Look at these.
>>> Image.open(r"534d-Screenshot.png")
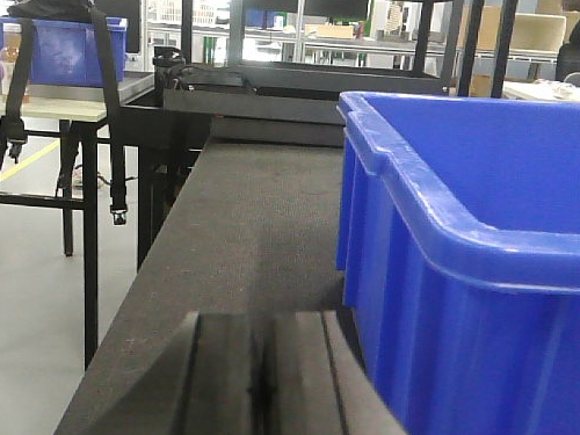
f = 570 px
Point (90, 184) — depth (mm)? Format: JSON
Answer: {"value_mm": 1393}
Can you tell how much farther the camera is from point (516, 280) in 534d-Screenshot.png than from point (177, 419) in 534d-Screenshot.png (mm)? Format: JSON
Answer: {"value_mm": 114}
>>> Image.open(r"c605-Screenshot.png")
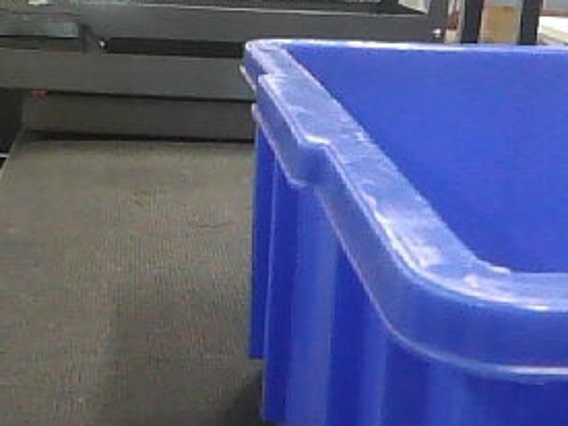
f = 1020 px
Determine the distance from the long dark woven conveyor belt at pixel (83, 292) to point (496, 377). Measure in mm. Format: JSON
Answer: {"value_mm": 472}
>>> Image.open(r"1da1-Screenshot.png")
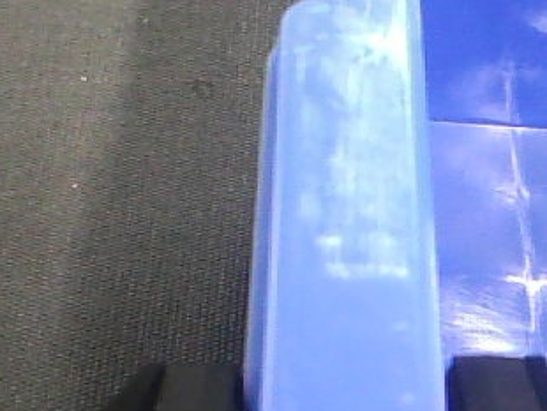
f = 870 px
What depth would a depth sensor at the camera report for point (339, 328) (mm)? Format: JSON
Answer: {"value_mm": 97}
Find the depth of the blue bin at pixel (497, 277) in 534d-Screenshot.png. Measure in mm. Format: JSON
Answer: {"value_mm": 191}
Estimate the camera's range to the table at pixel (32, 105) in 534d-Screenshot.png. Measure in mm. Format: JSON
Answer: {"value_mm": 1401}
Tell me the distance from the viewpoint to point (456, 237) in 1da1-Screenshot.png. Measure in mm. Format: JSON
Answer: {"value_mm": 309}
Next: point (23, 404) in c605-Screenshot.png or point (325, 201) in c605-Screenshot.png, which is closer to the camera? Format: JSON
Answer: {"value": "point (325, 201) in c605-Screenshot.png"}
